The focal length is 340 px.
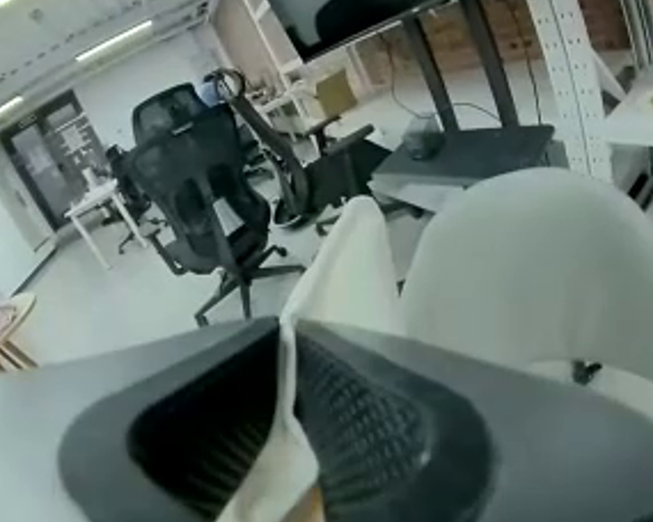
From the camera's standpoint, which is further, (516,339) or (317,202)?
(317,202)

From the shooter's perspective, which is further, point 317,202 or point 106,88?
point 106,88

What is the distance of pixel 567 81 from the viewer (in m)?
0.634

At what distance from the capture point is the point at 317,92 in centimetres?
180.6

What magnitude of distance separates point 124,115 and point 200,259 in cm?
360.3

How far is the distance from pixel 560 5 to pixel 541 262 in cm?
58.6

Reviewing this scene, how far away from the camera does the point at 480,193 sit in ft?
1.312

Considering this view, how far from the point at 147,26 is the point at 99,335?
152.74 inches

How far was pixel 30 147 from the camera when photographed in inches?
137.39

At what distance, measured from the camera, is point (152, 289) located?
100.11 inches

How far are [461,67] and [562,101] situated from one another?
119.4 cm

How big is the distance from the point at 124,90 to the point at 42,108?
46.33 inches

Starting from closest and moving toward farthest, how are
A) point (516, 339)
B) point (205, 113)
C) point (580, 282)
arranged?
point (580, 282)
point (516, 339)
point (205, 113)

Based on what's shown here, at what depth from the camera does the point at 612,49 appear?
0.922 meters

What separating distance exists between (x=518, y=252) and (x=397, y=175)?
1.950 feet

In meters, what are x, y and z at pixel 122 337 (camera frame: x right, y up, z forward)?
(-1.309, -0.564, 2.125)

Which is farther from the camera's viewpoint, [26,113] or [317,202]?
[26,113]

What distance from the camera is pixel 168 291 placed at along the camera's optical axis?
2.409 m

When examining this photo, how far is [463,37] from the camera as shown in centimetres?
149.3

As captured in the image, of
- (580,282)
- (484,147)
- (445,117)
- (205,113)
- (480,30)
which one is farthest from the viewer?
(205,113)

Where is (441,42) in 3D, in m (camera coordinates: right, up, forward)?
(0.677, 1.181, 1.633)

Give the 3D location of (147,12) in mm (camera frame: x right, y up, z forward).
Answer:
(-2385, 3165, 3397)

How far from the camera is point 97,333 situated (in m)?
2.309
